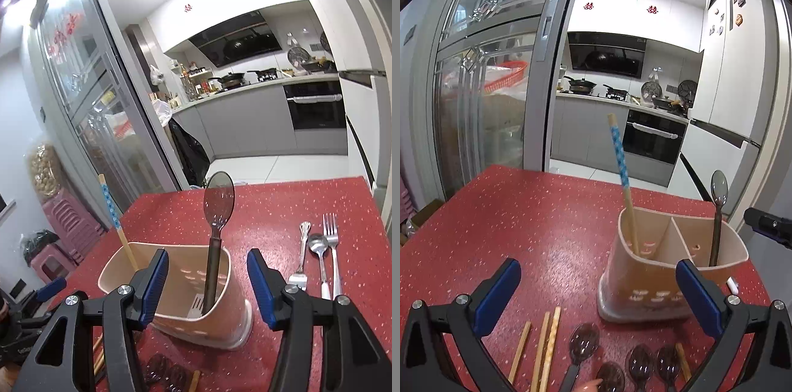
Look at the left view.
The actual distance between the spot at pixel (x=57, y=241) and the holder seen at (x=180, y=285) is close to 1.558 meters.
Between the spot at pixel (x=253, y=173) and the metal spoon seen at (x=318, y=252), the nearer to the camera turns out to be the metal spoon seen at (x=318, y=252).
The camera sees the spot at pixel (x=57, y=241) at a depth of 1.233 meters.
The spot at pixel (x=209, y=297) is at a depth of 0.161 meters.
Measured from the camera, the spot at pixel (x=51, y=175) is 1.152 meters away.
